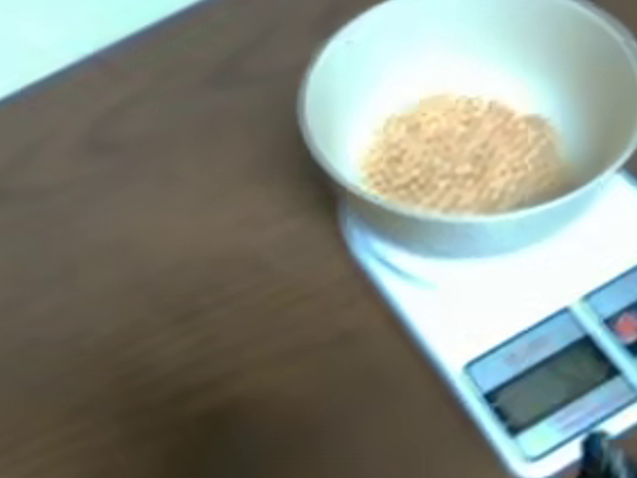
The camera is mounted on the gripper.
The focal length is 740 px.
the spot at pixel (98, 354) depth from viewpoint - 43.2 centimetres
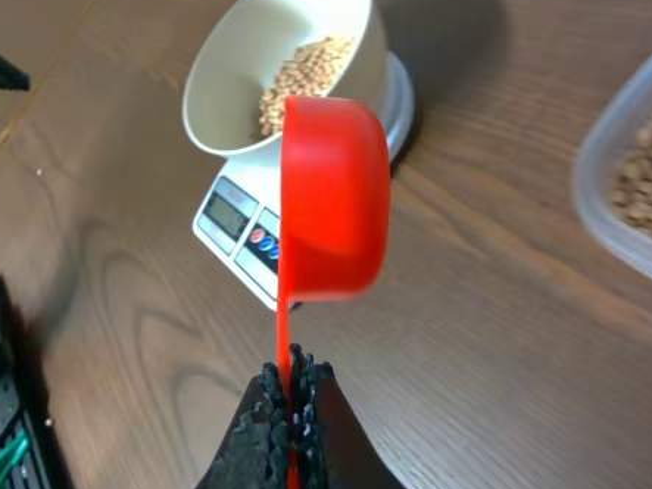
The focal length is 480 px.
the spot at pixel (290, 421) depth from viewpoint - 8.1 centimetres
